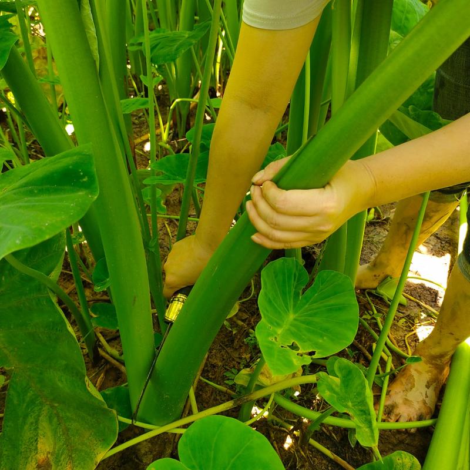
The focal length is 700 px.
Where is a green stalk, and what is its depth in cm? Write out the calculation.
Pixel: (396, 294)
Opposite edges: (370, 386), (428, 192)
Size in pixels = sqrt((428 - 370)^2 + (386 - 192)^2) = 202 px
True size ≈ 26.9 cm
Depth = focal length * true size / size in pixels = 700 * 26.9 / 202 = 93.2 cm
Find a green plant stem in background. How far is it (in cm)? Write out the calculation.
Pixel: (216, 410)
Opposite edges: (103, 458), (313, 375)
Size in pixels = sqrt((313 - 103)^2 + (458 - 375)^2) = 226 px
True size ≈ 28.0 cm
Depth = focal length * true size / size in pixels = 700 * 28.0 / 226 = 86.7 cm
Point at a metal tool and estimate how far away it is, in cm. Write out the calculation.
Pixel: (170, 319)
Opposite edges: (132, 420), (187, 285)
Size in pixels = sqrt((187 - 132)^2 + (420 - 285)^2) = 146 px
True size ≈ 19.0 cm
Depth = focal length * true size / size in pixels = 700 * 19.0 / 146 = 91.1 cm
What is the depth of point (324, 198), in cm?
71.2
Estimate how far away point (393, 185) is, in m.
0.75
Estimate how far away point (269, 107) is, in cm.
87.1
